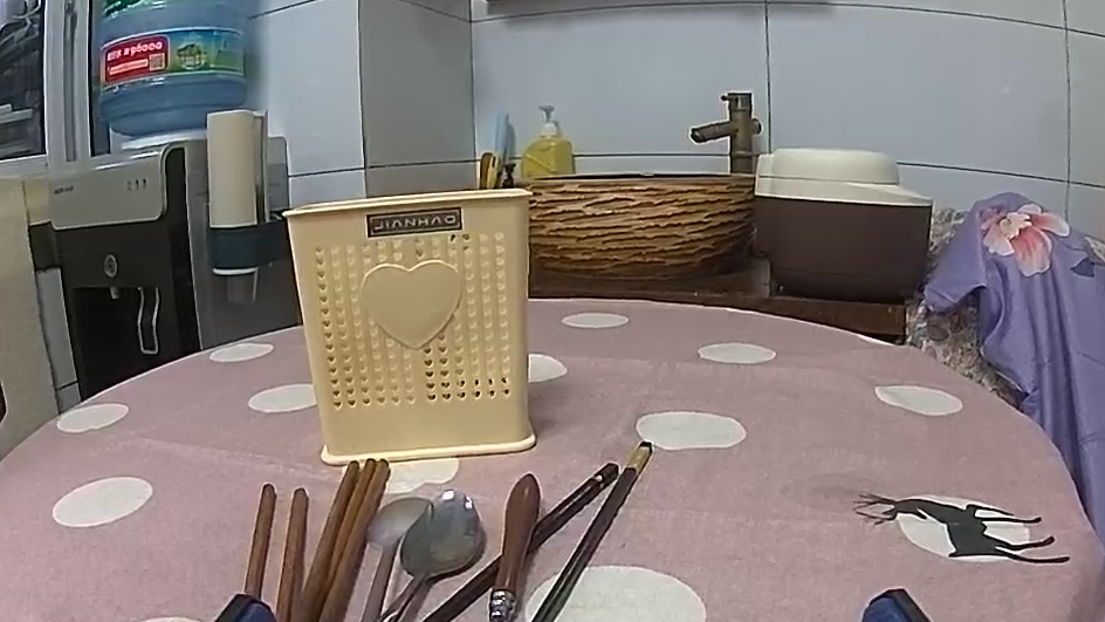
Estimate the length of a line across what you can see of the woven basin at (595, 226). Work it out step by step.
Actual size ≈ 14.0 cm
Edges: (642, 176), (642, 278)
Size in the image = 278 - 176 = 102 px
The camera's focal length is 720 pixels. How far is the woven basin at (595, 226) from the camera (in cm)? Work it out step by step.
Distance from the camera = focal length × actual size / size in the image = 720 × 14.0 / 102 = 98.8 cm
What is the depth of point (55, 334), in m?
1.002
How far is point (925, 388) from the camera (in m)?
0.520
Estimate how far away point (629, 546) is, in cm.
32.6
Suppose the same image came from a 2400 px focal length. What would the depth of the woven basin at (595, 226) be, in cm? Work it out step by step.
Distance from the camera = focal length × actual size / size in the image = 2400 × 14.0 / 102 = 329.4 cm
